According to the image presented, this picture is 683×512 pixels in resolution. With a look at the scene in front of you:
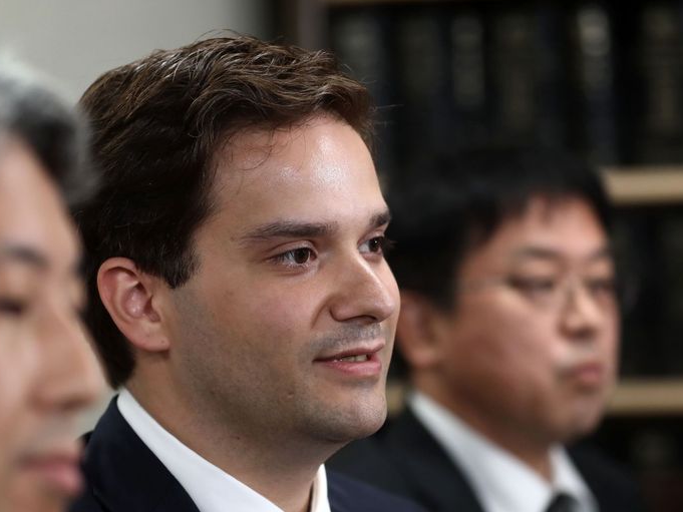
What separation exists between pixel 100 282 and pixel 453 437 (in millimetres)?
1706

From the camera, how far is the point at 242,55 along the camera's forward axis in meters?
2.67

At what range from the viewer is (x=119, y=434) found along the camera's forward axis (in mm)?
2634

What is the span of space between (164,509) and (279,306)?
221 millimetres

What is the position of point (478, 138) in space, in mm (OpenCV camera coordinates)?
(276, -236, 5395)

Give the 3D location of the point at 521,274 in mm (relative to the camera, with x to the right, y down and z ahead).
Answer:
(288, 29, 4303)

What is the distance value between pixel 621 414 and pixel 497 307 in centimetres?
135

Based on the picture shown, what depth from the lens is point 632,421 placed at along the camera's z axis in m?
5.71

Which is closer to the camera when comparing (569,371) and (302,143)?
(302,143)

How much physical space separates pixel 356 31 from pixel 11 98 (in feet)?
12.9

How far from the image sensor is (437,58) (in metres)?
5.51

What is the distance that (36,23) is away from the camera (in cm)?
367

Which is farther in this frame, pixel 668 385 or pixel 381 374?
pixel 668 385

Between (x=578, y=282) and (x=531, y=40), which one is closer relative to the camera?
(x=578, y=282)

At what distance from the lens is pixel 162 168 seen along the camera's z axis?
2.60 meters

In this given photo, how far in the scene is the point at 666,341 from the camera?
5496mm

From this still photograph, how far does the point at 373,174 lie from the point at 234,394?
297 millimetres

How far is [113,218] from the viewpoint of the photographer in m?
2.66

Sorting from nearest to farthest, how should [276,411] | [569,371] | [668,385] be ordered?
[276,411]
[569,371]
[668,385]

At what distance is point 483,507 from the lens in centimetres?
400

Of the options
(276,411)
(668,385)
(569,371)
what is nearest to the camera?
(276,411)

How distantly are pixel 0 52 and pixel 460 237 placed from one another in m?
2.74

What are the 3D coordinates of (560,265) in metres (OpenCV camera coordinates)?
(0.35, 0.01, 4.30)
